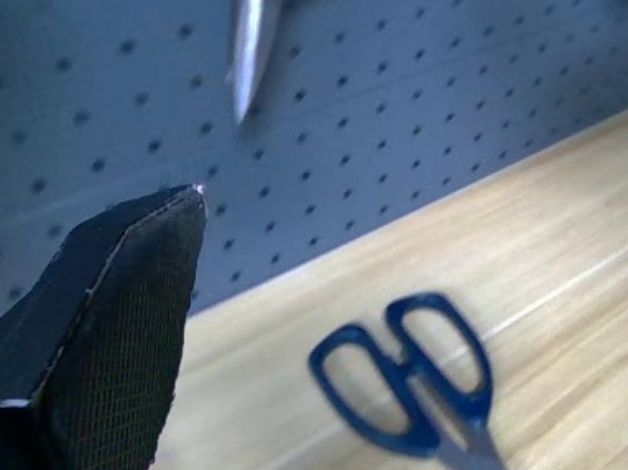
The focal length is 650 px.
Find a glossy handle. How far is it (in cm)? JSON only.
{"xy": [472, 405], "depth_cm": 29.6}
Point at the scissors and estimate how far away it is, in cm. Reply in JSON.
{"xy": [475, 462], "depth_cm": 27.6}
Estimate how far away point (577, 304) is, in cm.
34.6
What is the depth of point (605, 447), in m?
0.283
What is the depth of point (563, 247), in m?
0.379
